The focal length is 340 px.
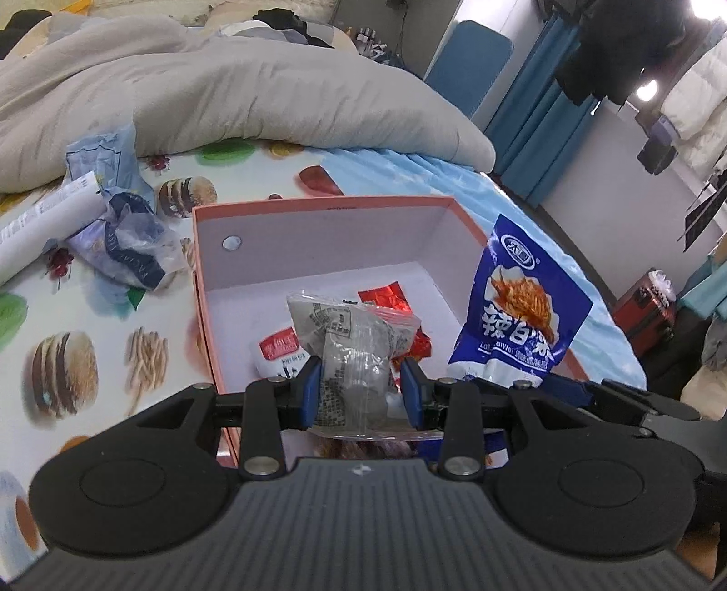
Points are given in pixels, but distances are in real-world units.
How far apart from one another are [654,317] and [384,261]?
1.434 meters

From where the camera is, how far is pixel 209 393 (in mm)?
89

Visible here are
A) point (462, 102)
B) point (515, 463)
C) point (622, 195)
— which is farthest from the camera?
point (622, 195)

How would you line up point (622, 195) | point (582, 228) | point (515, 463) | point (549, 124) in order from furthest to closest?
point (582, 228) → point (549, 124) → point (622, 195) → point (515, 463)

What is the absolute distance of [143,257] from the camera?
0.301m

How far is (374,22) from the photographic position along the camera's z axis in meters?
1.495

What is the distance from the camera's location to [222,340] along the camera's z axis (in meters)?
0.316

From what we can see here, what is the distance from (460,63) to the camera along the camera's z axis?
1332 millimetres

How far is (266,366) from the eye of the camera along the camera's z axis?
265 mm

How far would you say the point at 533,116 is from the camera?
5.791ft

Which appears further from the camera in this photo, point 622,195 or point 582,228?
point 582,228

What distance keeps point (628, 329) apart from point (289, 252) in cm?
157.8

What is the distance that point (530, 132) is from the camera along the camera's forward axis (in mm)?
1820

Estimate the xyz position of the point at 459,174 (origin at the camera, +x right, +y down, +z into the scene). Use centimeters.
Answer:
(21.0, -24.2, 70.0)

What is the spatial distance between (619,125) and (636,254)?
2.547 feet

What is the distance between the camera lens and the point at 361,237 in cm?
39.0

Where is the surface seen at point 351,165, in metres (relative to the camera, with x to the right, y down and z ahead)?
(-0.023, -0.217, 0.593)

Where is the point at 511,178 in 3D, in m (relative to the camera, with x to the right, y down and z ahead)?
(0.982, -0.705, 2.027)

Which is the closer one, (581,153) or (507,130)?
(581,153)

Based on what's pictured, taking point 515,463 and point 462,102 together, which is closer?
point 515,463

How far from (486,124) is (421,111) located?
1.726 m

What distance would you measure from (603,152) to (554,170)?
0.368 m

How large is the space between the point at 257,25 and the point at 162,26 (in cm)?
39.7
